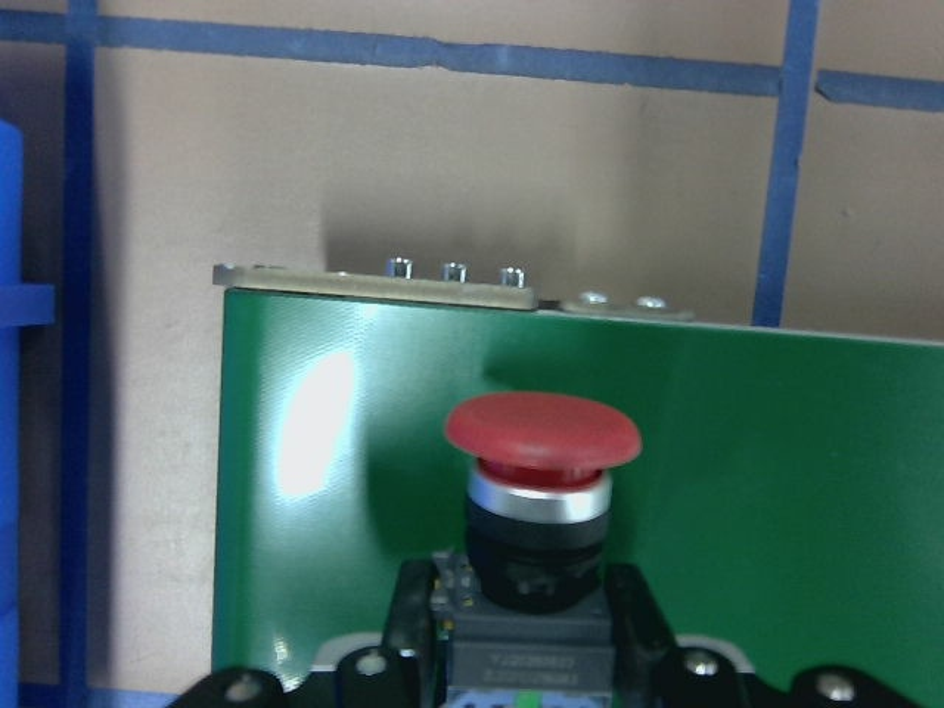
Euclidean distance to the red button at (533, 438) from fingertips = 4.9 cm
